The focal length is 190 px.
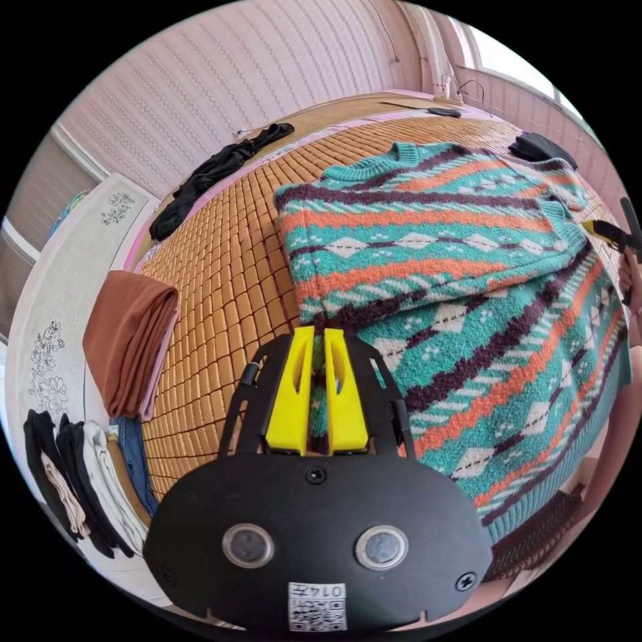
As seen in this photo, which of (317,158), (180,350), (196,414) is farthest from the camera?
(317,158)

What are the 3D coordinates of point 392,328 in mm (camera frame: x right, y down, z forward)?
(73, 2, 189)

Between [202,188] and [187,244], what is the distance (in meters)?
0.38

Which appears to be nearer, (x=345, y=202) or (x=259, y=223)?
(x=345, y=202)

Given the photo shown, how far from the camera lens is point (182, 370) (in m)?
0.29

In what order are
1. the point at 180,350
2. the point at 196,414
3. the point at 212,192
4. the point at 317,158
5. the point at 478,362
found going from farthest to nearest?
the point at 212,192
the point at 317,158
the point at 180,350
the point at 196,414
the point at 478,362

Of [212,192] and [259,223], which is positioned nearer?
[259,223]

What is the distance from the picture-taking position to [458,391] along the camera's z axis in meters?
0.15

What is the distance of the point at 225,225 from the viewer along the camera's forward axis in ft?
1.29

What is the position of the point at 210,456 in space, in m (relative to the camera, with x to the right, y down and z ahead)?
(-0.170, 0.194, 0.213)

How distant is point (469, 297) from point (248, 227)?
0.42 m

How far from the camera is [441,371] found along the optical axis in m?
0.16

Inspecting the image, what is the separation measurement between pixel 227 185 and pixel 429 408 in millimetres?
846

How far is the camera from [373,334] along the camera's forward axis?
19.3cm

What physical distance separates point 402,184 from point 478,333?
27.7 centimetres

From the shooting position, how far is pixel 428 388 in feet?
0.53

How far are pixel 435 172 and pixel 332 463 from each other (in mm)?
463

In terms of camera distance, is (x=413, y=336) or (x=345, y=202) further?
(x=345, y=202)

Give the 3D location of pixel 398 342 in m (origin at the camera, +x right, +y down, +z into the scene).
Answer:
(0.078, 0.016, 0.183)

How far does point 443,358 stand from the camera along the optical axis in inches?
6.52

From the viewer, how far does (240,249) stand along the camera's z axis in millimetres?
332

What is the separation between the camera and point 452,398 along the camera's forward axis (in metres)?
0.15

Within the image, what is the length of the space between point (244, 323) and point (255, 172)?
560 millimetres
